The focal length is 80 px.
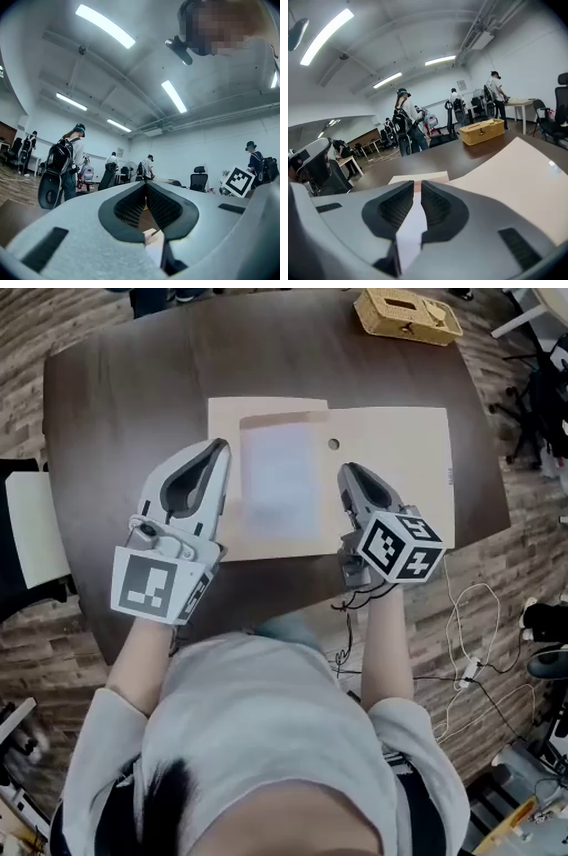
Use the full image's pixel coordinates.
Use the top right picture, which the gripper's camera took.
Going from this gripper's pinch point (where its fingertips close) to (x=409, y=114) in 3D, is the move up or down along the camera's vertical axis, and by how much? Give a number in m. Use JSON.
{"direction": "up", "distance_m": 0.476}

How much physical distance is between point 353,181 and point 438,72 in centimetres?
582.3

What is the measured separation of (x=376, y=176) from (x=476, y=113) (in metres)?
4.888

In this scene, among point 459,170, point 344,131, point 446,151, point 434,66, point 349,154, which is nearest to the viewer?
point 459,170

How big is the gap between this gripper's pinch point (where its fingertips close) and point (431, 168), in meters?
0.330

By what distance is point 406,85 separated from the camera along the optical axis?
3712 mm

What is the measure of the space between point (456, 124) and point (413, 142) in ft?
11.762

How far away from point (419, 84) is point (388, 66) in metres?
1.708

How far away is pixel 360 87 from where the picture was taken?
2.501 meters

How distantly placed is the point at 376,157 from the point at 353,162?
5.067 feet

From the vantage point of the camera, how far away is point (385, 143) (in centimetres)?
435.8

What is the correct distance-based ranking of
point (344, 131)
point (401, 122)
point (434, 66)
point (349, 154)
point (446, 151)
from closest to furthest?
point (446, 151) → point (401, 122) → point (349, 154) → point (434, 66) → point (344, 131)

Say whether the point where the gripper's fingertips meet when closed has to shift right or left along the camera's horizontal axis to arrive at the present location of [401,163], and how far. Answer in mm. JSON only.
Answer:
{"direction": "left", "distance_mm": 163}

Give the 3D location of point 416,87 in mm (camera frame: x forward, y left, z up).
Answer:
(3763, 538, 2688)

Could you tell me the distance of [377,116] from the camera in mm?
4053

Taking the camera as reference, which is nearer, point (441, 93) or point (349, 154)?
point (349, 154)

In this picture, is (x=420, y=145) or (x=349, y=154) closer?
(x=420, y=145)

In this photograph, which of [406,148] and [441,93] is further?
[441,93]

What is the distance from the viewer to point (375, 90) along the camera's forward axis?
3297 mm

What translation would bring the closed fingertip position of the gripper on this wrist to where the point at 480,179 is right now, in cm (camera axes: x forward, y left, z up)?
(15.5, -21.0, -8.5)

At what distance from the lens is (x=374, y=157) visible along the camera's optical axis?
11.744 feet

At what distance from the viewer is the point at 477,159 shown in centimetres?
35.7

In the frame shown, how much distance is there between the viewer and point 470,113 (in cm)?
337.9

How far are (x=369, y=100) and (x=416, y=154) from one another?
16.335 feet

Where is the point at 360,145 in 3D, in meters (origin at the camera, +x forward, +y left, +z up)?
(4.142, 4.122, -0.325)

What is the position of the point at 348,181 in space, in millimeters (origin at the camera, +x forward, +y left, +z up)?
(544, 771, -422)

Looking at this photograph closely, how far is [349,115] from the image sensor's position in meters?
2.298
